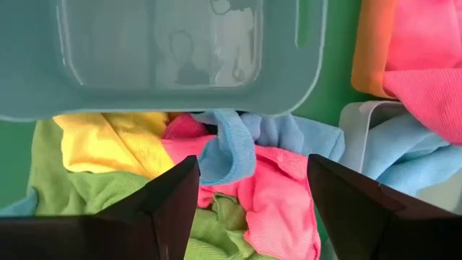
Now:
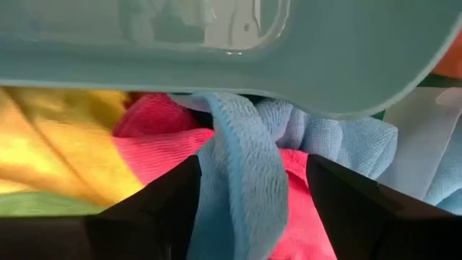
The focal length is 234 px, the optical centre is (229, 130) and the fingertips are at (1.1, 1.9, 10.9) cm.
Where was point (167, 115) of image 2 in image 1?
[191, 128]
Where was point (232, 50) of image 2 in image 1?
[227, 87]
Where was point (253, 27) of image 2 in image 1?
[240, 74]
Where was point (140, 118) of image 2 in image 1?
[175, 130]
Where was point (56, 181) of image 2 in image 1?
[128, 167]
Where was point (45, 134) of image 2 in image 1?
[124, 140]
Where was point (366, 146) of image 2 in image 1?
[323, 143]
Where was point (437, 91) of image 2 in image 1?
[360, 104]
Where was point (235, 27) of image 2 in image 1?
[229, 75]
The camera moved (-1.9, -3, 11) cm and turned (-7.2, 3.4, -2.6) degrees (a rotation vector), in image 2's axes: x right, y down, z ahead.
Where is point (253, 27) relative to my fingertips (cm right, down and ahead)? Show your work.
Match in image 1: (240, 74)
Lens distortion: small, but the point shifts too little to triangulate reliably
Estimated depth ~ 18.2 cm
Right of the camera = (x - centre x) * depth / focal length = (253 - 229) * 18.2 / 234 = 1.9 cm
Down from the camera = (y - centre y) * depth / focal length = (27 - 130) * 18.2 / 234 = -8.0 cm
From the fingertips = (right, down, depth) - fingertips = (1.9, -8.0, 18.2) - (1.1, 1.9, 10.9) = (0.8, -9.9, 7.3) cm
If I closed now, would that point be between the fingertips? no
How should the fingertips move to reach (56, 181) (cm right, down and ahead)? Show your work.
Match in image 1: (128, 167)
Lens distortion: small
With the camera's turn undone = (128, 167) rotated by (7.2, -3.4, 2.6) degrees = (111, 133)
Shift in x = 111 - 56 = 55 px
Pixels from centre = 111 - 229 = -118 px
Depth = (focal length * move right - pixels from centre * move ahead) / shift = (234 * (-1.9) - (-118) * 11) / 55 = (-444.6 - (-1298)) / 55 = 853.4 / 55 = 15.5 cm
Right of the camera = (x - centre x) * depth / focal length = (56 - 229) * 15.5 / 234 = -11.5 cm
Down from the camera = (y - centre y) * depth / focal length = (181 - 130) * 15.5 / 234 = 3.4 cm
From the fingertips = (right, down, depth) - fingertips = (-11.5, 3.4, 15.5) - (1.1, 1.9, 10.9) = (-12.6, 1.5, 4.6) cm
If I closed now, would that point be between the fingertips? no
